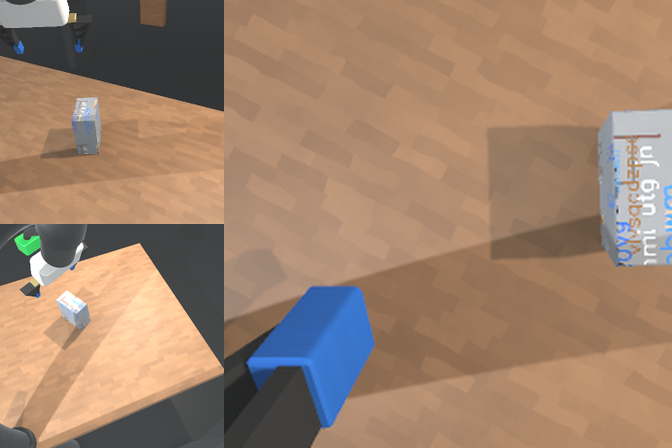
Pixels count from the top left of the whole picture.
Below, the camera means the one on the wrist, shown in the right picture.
**Question:** What's the camera's distance to the box near (x=652, y=188) in centimetres?
**Answer:** 20.2 cm

**Question:** The spot at (x=524, y=280) is how far from the camera in centimetres?
**Answer:** 31.8 cm

**Question:** Could you check which is nearer to the camera, the spot at (x=304, y=198) or the spot at (x=498, y=63)?
**Answer:** the spot at (x=498, y=63)

**Question:** Estimate depth: the spot at (x=483, y=138). Use centimetres.
**Answer:** 31.7 cm

**Question:** Camera distance of the spot at (x=465, y=384) in centimetres?
**Answer:** 33.6 cm

